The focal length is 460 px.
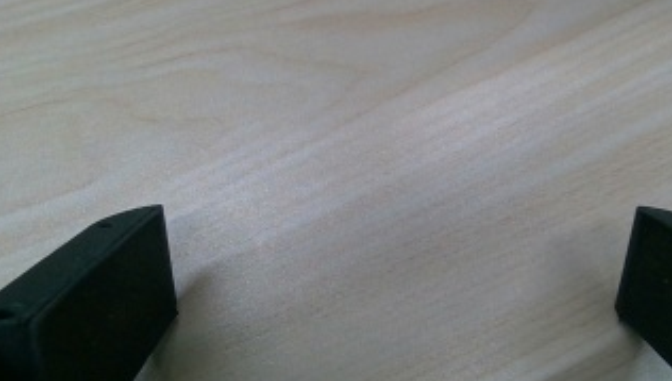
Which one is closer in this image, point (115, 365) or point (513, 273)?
point (115, 365)

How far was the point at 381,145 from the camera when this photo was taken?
150 millimetres

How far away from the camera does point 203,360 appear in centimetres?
10.8

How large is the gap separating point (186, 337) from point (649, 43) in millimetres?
185

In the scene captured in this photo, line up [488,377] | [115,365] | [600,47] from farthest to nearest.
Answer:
[600,47] → [488,377] → [115,365]

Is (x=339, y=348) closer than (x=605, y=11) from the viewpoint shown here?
Yes

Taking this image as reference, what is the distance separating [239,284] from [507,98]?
107 millimetres

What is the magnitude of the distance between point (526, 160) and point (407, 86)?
0.048 metres

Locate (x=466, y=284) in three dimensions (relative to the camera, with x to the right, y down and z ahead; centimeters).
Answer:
(3.8, 2.7, 13.1)

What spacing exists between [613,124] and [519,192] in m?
0.044

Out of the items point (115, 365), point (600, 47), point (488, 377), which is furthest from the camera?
point (600, 47)

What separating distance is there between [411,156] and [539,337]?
65 mm

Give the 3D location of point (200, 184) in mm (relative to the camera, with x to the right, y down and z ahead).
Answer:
(-42, -2, 145)

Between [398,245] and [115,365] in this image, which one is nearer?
[115,365]

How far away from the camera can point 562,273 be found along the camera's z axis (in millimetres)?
131

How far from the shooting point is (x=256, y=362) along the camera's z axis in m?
0.123

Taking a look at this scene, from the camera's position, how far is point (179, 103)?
0.516ft

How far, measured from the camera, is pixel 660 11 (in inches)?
6.81

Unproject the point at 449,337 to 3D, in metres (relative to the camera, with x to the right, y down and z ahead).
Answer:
(0.031, 0.040, 0.125)

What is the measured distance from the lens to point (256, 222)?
0.459ft

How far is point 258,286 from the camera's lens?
0.433 ft

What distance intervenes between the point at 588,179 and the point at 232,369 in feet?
0.397

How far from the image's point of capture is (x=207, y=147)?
0.492ft
